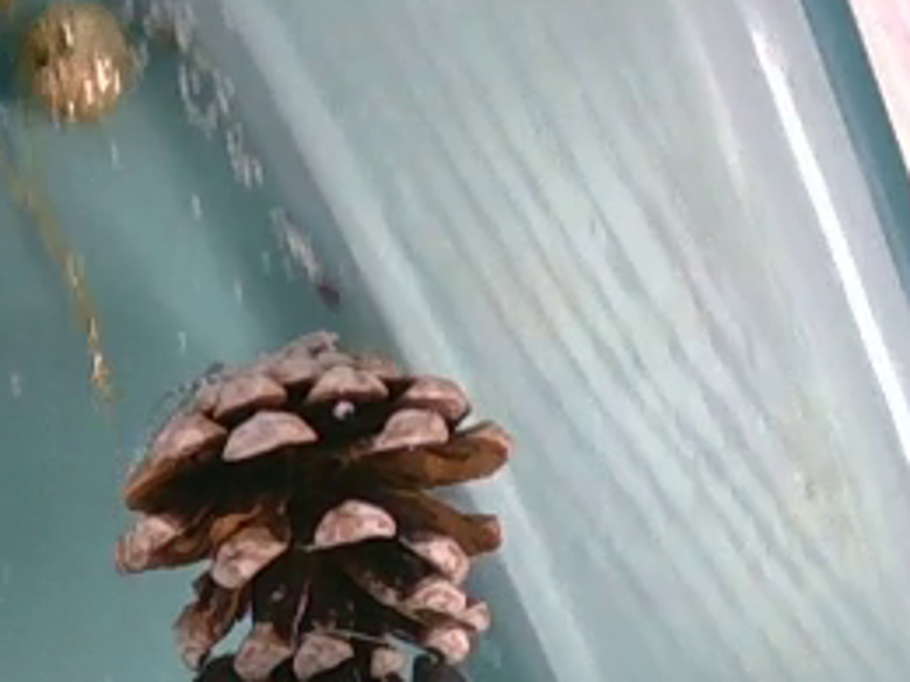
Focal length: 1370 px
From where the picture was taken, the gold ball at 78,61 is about 16 cm away.
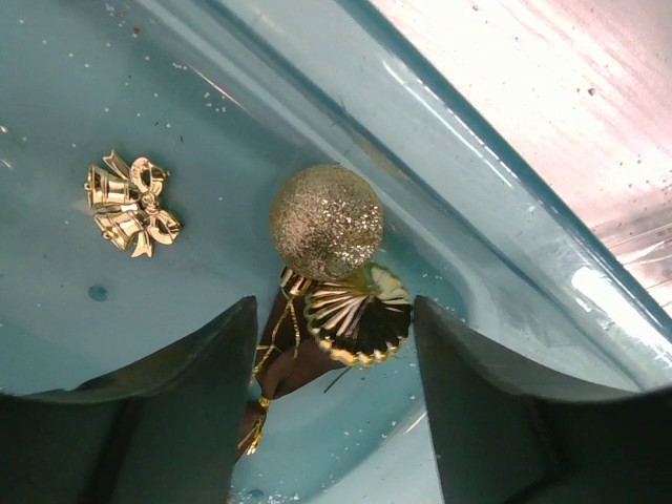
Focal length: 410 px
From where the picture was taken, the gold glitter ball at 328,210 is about 12 cm away.
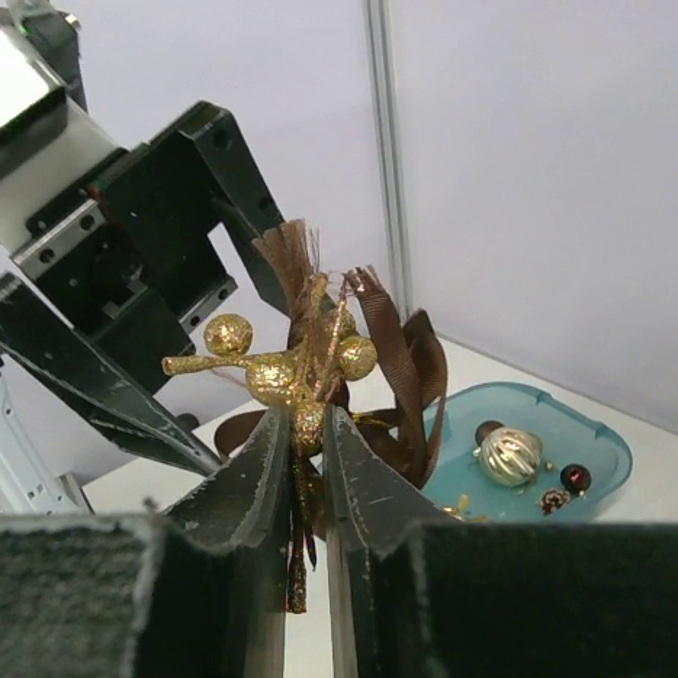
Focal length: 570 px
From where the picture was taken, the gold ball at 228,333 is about 17 cm away.
